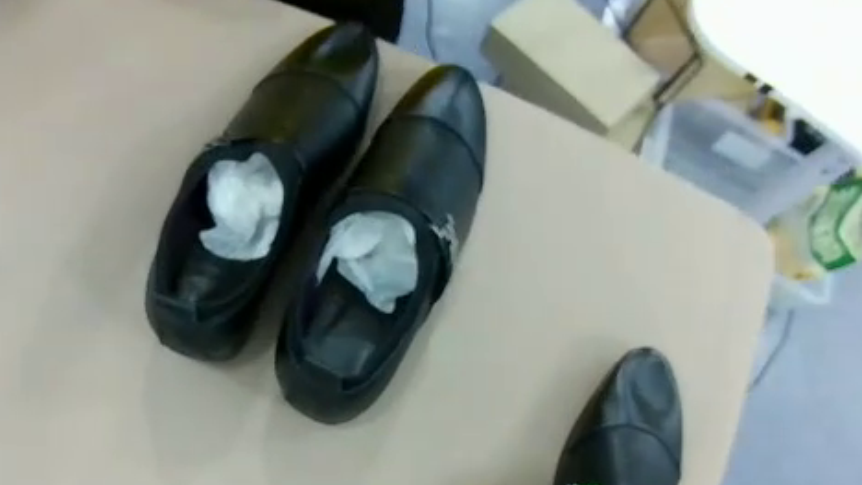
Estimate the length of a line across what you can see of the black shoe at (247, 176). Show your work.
True span ≈ 7.2 cm
Edges: (204, 151), (308, 211)
Apparent span = sqrt((308 - 204)^2 + (211 - 151)^2) = 120 px
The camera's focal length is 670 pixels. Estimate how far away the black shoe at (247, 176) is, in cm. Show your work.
Depth = focal length * true span / apparent span = 670 * 7.2 / 120 = 40.2 cm
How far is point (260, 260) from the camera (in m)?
0.38
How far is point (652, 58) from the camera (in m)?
1.41
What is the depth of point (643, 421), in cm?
41.3
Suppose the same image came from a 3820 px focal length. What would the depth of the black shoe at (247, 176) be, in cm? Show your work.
Depth = focal length * true span / apparent span = 3820 * 7.2 / 120 = 229.2 cm
